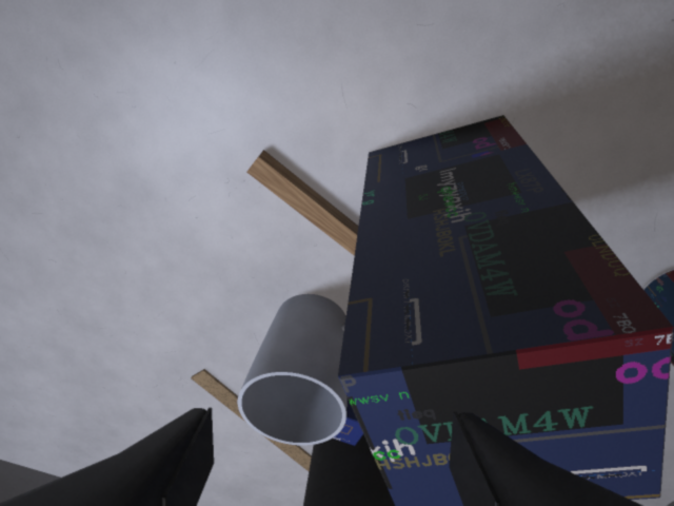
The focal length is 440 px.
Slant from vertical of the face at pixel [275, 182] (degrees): 90
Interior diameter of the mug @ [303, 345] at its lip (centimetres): 7.5
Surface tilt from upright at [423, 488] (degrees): 90
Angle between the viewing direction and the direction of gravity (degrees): 33
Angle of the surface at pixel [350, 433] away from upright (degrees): 90
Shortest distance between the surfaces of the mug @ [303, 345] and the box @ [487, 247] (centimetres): 5.5
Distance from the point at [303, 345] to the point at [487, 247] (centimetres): 19.1
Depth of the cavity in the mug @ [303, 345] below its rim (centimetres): 9.7
